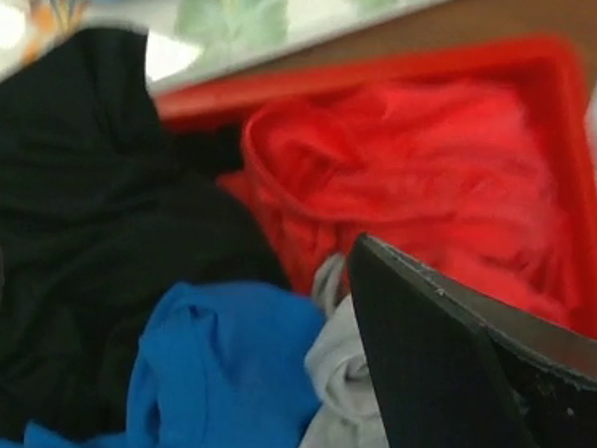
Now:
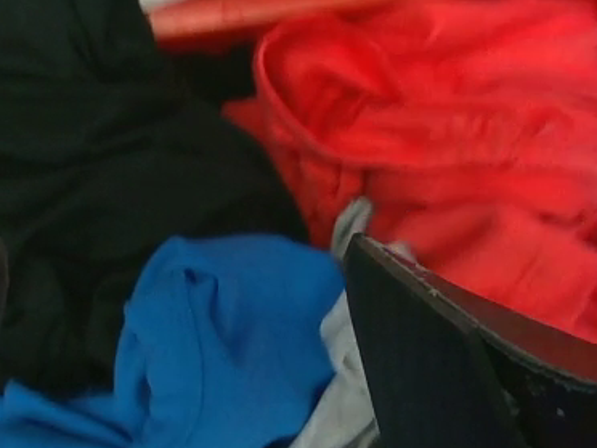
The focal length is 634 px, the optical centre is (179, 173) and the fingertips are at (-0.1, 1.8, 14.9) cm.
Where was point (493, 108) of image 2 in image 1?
[437, 171]
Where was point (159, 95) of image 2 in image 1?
[164, 165]
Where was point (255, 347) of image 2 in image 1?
[250, 378]
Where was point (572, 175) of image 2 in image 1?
[504, 224]
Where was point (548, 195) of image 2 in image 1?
[486, 241]
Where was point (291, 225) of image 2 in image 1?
[276, 276]
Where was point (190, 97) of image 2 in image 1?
[189, 168]
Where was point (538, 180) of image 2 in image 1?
[477, 229]
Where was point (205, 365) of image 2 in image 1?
[209, 390]
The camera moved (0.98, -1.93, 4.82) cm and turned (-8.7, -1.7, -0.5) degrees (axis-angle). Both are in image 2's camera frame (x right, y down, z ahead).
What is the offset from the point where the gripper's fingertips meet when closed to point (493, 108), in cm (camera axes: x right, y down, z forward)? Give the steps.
Match in image 1: (437, 171)
Lens distortion: small
With the camera's turn undone = (437, 171) rotated by (8.7, 1.7, 0.5) degrees = (463, 76)
Parallax in y = 76 - 108 = -32 px
Pixels from centre = 76 - 173 = -97 px
Depth = (focal length * move down - pixels from centre * move ahead) / parallax = (634 * (-1.93) - (-97) * 4.82) / (-32) = (-1223.62 - (-467.54)) / (-32) = -756.08 / (-32) = 23.6 cm
Right of the camera = (x - centre x) * depth / focal length = (493 - 179) * 23.6 / 634 = 11.7 cm
Down from the camera = (y - centre y) * depth / focal length = (108 - 173) * 23.6 / 634 = -2.4 cm
Offset = (right, down, depth) - fingertips = (11.7, -2.4, 23.6) - (-0.1, 1.8, 14.9) = (11.8, -4.2, 8.7) cm
Between the fingers? no
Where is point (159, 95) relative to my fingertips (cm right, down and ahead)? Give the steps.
Match in image 1: (164, 165)
Lens distortion: small
With the camera's turn undone = (164, 165) rotated by (8.7, 1.7, 0.5) degrees = (183, 68)
Parallax in y = 68 - 95 = -27 px
Pixels from centre = 68 - 173 = -105 px
Depth = (focal length * move down - pixels from centre * move ahead) / parallax = (634 * (-1.93) - (-105) * 4.82) / (-27) = (-1223.62 - (-506.1)) / (-27) = -717.52 / (-27) = 26.6 cm
Right of the camera = (x - centre x) * depth / focal length = (159 - 179) * 26.6 / 634 = -0.8 cm
Down from the camera = (y - centre y) * depth / focal length = (95 - 173) * 26.6 / 634 = -3.3 cm
Offset = (right, down, depth) - fingertips = (-0.8, -3.3, 26.6) - (-0.1, 1.8, 14.9) = (-0.7, -5.1, 11.7) cm
Between the fingers? no
